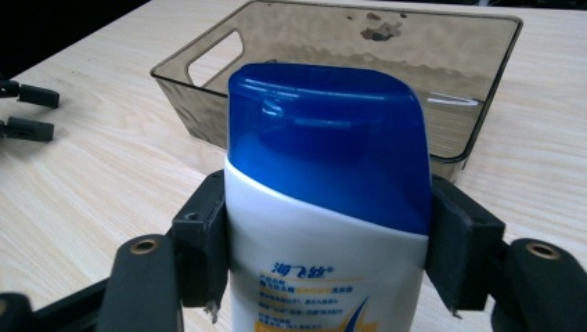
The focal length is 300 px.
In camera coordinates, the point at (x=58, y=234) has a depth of 10.6 in.
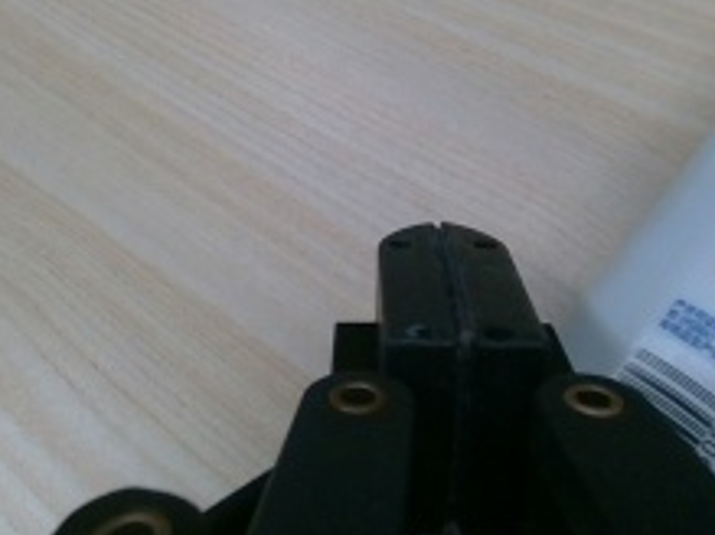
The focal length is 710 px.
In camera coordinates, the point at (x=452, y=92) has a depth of 6.0 in.
